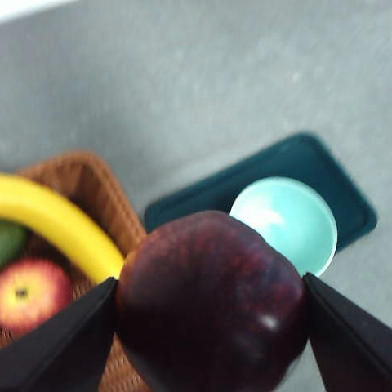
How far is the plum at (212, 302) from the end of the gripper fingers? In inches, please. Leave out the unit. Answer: 1.2
